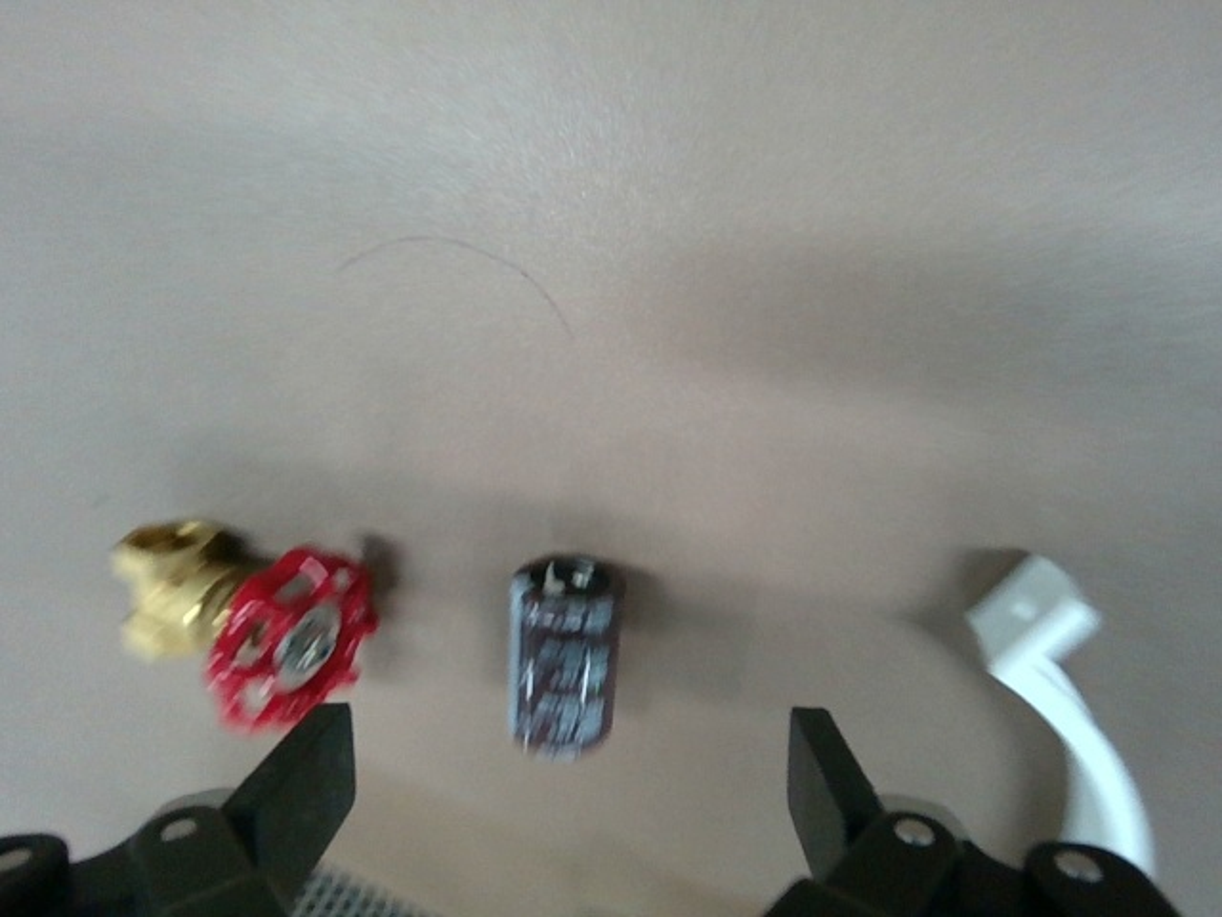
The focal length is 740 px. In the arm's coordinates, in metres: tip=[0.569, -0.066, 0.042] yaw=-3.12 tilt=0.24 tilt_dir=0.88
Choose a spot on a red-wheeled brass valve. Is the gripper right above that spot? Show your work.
Red-wheeled brass valve: at (268, 631)
Going straight down, the gripper lands at: (592, 685)
Error right in the image ≈ -0.079 m
Error up in the image ≈ 0.017 m
Image right, in the arm's axes = (cos(yaw), sin(yaw)) = (cos(-3.12), sin(-3.12)) = (-1.000, -0.022)
Image up, in the arm's axes = (-sin(yaw), cos(yaw)) = (0.022, -1.000)
Move = error right × image right + error up × image up = -0.079 × (-1.000, -0.022) + 0.017 × (0.022, -1.000) = (0.079, -0.015) m
Target = tip + move = (0.569, -0.066) + (0.079, -0.015) = (0.648, -0.081) m
Distance to move = √(0.079² + (-0.015)²) = 0.080 m
Lined up (within 0.02 m)? 0.080 ≥ 0.02, so no
